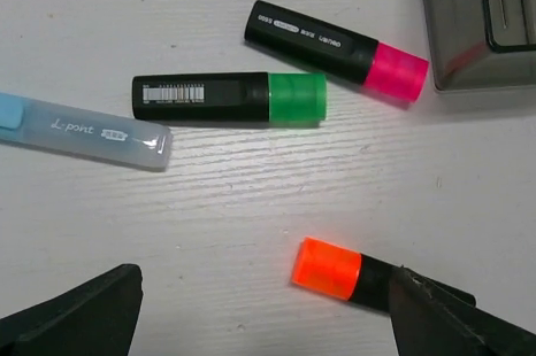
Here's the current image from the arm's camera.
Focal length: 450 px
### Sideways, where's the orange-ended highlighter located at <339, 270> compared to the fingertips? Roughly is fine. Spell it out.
Four centimetres right.

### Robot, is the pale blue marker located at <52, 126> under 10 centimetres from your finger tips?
No.

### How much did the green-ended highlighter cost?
The photo doesn't show its price, so I can't tell.

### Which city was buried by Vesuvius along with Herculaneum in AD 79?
Pompeii

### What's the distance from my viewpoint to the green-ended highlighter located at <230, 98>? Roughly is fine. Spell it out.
Twenty-four centimetres.

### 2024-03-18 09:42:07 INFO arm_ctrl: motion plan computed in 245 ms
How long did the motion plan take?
245 ms

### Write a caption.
Four colorful highlighters lie scattered on a pale surface in front of a dark gripper.

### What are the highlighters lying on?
A white wood-grain surface

